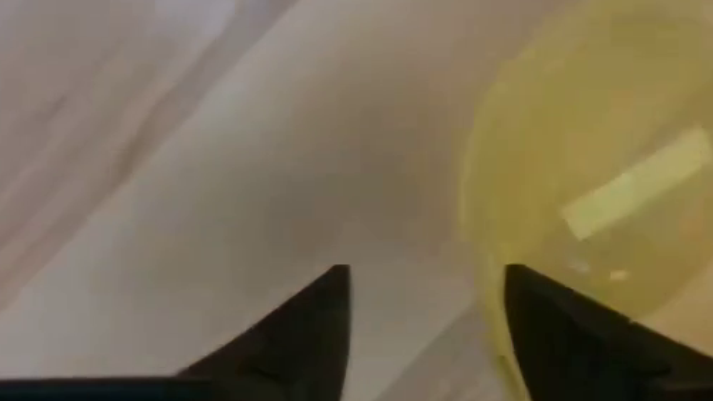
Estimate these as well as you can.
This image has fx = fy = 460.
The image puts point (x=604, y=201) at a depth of 13 cm.
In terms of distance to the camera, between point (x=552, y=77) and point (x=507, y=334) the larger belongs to point (x=507, y=334).
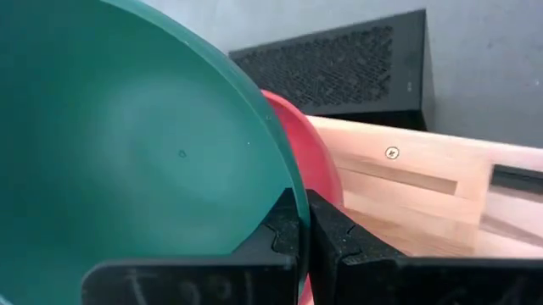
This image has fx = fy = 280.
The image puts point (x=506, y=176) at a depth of 28 cm.
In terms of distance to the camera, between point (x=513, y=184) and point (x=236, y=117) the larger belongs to point (x=513, y=184).
